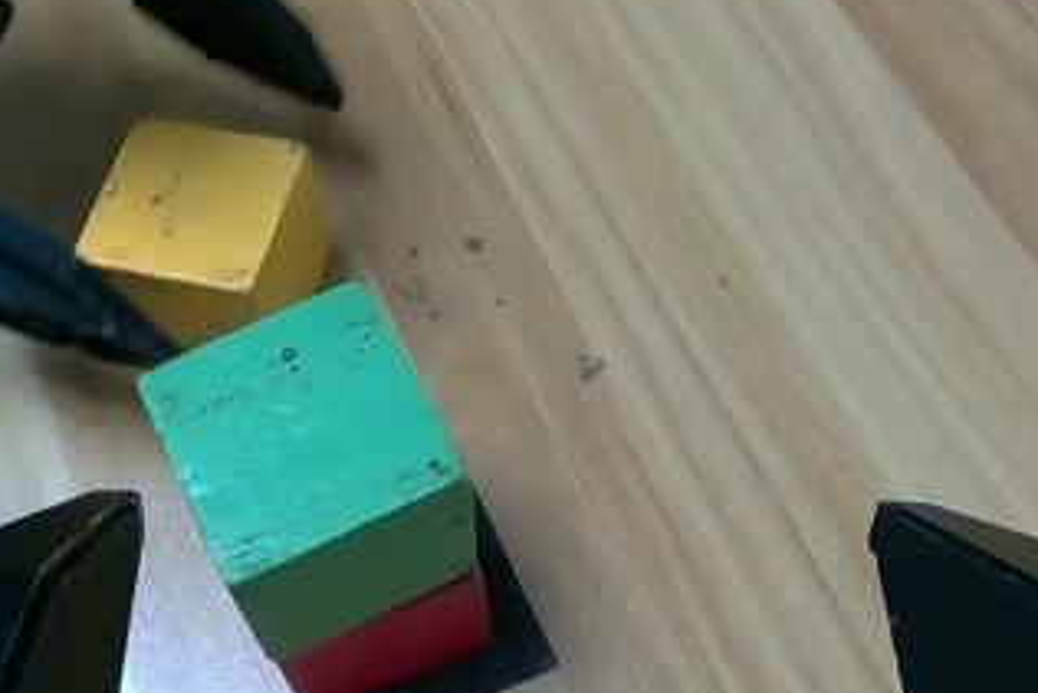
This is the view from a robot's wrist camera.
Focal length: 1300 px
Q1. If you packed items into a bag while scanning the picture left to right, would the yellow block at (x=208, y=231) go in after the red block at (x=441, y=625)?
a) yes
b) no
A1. b)

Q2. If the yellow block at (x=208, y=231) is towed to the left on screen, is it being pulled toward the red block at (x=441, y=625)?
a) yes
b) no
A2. b)

